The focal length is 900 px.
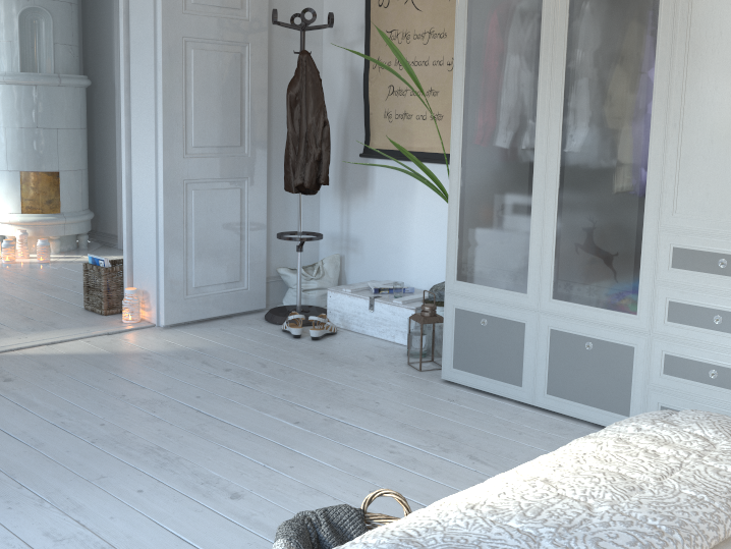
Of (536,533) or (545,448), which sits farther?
(545,448)

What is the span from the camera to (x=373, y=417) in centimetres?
344

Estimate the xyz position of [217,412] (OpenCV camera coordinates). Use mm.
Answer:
(-563, 523, 3478)

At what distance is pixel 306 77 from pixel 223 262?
42.7 inches

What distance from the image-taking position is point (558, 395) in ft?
11.5

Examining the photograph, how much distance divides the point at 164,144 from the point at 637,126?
2.84 meters

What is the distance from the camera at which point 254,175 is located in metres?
4.97

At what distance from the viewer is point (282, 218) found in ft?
17.3

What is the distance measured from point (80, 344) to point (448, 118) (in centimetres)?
214

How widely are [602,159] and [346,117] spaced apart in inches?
67.3

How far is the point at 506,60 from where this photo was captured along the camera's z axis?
21.1ft

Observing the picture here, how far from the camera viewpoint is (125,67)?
472 cm

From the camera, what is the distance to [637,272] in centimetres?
586

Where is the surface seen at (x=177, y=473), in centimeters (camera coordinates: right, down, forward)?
(-59, 63, 290)

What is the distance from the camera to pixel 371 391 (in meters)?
3.76

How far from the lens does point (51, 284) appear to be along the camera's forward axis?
580 centimetres

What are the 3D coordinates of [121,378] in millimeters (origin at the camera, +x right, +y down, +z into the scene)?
(-1032, 439, 3876)

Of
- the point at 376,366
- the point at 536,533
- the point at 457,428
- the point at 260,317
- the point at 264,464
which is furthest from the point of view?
the point at 260,317

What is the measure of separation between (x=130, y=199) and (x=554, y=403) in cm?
257

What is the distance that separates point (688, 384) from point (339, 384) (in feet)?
4.72

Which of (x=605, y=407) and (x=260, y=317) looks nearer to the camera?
(x=605, y=407)

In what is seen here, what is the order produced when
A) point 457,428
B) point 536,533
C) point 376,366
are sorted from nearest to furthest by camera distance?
1. point 536,533
2. point 457,428
3. point 376,366

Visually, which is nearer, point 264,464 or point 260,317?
point 264,464
